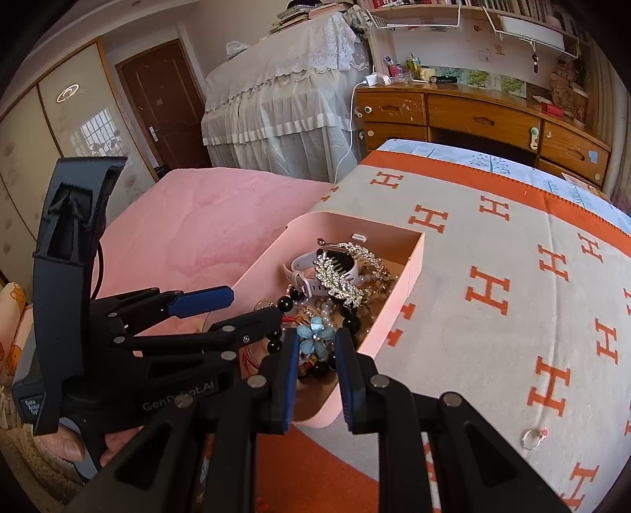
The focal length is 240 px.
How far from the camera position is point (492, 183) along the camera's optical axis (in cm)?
29.3

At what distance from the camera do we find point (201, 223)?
0.703 metres

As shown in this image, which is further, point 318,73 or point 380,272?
point 318,73

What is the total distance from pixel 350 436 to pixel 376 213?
0.258 metres

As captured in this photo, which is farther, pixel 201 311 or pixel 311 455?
pixel 201 311

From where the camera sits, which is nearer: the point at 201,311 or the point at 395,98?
the point at 201,311

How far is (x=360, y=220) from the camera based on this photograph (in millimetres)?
225

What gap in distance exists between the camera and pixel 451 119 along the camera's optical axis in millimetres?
723

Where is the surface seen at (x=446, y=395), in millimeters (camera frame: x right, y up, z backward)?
(44, -42, -66)

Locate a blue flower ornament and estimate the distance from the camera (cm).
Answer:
(315, 333), 12.2 cm

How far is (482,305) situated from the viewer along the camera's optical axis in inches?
7.11

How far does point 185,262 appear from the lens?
1.927ft

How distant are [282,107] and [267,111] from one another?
13.6cm

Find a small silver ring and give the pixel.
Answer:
[532,438]

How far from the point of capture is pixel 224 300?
0.192 m

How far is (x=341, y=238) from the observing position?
0.256 meters

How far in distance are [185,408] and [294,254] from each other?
209 millimetres

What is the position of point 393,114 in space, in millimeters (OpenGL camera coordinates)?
(345, 704, -870)

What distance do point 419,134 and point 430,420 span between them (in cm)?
112.5
